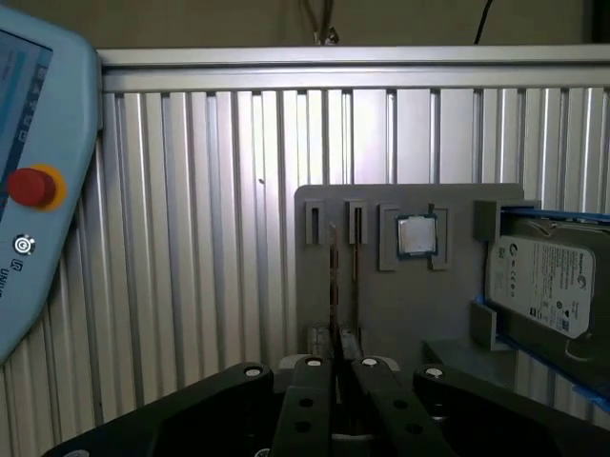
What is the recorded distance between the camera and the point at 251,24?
976mm

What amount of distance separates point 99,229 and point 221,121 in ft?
0.479

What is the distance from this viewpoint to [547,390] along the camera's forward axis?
36.4cm

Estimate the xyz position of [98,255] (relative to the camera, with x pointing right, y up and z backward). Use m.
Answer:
(-0.186, -0.020, -0.337)

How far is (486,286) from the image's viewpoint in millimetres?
334

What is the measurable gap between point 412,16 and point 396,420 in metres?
1.082

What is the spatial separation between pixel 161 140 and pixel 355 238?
7.48 inches

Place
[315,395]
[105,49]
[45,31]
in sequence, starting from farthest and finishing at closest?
[105,49] → [45,31] → [315,395]

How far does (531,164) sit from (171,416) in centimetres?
36.5

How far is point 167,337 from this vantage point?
34.6 centimetres

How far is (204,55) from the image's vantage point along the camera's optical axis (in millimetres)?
321

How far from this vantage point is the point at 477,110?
13.34 inches

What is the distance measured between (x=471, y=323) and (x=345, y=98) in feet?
0.763

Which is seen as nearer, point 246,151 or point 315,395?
point 315,395

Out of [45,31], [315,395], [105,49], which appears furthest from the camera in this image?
[105,49]

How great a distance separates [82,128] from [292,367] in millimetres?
278

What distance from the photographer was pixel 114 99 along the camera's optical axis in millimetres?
326

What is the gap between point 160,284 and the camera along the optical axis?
0.341 m

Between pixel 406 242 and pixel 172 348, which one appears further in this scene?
pixel 172 348

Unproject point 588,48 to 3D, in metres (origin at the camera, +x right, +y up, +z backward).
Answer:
(0.250, 0.163, -0.329)

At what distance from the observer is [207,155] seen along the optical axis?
0.332 m

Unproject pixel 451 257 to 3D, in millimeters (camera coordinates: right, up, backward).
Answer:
(128, -22, -329)
